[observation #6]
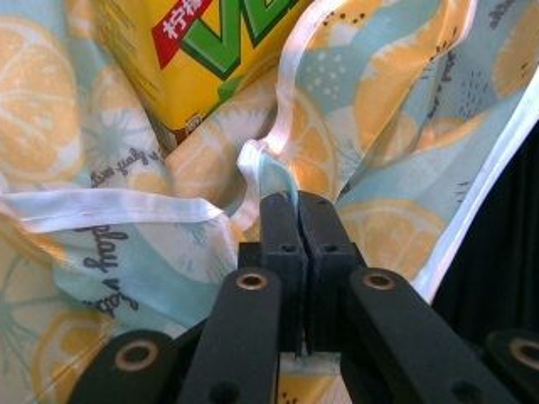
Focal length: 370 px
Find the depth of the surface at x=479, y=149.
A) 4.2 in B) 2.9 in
A)
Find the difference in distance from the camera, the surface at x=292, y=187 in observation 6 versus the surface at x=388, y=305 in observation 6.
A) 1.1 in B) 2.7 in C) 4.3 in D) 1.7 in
D)
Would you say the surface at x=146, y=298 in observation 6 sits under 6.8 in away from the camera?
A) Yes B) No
A)
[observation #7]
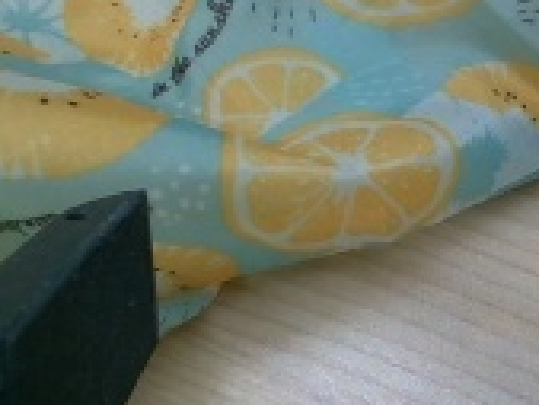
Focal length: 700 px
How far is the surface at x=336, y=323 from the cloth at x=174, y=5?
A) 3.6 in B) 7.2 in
A)
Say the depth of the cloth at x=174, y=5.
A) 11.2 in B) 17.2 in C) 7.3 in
C)
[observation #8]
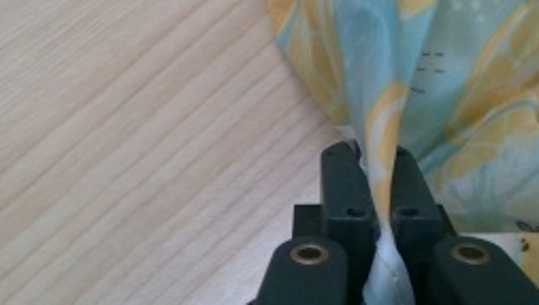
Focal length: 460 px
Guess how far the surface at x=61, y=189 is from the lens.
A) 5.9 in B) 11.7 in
A)
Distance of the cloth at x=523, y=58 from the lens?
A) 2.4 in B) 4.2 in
B)
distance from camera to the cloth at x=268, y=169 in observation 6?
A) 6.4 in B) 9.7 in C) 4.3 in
C)
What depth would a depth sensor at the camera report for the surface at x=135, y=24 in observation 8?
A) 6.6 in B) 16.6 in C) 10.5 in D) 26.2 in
A)
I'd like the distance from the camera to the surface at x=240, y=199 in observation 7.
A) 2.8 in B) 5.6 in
B)
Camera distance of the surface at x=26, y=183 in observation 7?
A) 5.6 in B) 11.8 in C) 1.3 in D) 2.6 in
A)
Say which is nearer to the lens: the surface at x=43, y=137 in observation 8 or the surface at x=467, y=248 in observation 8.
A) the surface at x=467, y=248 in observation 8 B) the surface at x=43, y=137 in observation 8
A)
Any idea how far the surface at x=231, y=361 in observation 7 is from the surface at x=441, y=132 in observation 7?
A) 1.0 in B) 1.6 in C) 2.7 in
C)
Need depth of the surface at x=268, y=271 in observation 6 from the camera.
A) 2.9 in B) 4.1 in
A)
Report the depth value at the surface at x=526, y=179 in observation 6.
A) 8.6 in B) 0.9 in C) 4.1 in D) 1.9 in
A)
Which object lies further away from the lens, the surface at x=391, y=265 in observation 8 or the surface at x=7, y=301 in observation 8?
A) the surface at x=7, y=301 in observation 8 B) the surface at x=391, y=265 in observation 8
A)
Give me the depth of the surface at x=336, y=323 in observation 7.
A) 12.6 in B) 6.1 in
B)
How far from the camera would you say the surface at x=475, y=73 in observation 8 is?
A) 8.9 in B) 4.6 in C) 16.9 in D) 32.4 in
B)
